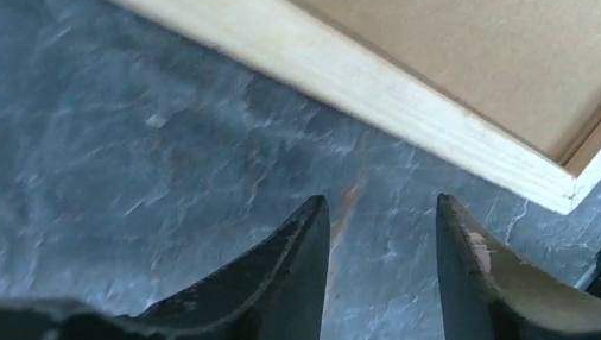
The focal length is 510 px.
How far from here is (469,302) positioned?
0.274 ft

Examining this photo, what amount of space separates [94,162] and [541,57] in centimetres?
12.5

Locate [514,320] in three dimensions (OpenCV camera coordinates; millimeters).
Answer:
(26, 18, 60)

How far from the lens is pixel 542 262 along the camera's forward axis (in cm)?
23.3

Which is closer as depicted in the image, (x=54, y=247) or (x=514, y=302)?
(x=514, y=302)

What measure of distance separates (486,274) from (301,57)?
2.29 inches

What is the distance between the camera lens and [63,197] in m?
0.13

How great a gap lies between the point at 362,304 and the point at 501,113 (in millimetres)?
93

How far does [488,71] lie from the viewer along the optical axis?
14.1 cm

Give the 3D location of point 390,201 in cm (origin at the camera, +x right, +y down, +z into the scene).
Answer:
(3.1, 1.1, 17.3)

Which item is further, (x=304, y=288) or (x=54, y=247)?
(x=54, y=247)

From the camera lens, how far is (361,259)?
0.608 ft

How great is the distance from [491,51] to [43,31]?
0.11 m

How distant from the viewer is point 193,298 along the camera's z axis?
8.1 centimetres

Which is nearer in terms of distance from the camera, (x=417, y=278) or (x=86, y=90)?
(x=86, y=90)

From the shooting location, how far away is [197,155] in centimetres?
13.9

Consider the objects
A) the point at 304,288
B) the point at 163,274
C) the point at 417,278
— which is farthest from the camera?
the point at 417,278

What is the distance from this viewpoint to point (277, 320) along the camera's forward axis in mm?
80

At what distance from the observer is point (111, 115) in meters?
0.13

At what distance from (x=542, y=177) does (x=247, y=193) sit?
97mm

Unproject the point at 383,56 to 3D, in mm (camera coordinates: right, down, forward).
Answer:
(21, -29, 127)

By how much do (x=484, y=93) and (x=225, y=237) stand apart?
3.45 inches

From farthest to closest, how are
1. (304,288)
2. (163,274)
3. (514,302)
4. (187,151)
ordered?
1. (163,274)
2. (187,151)
3. (304,288)
4. (514,302)
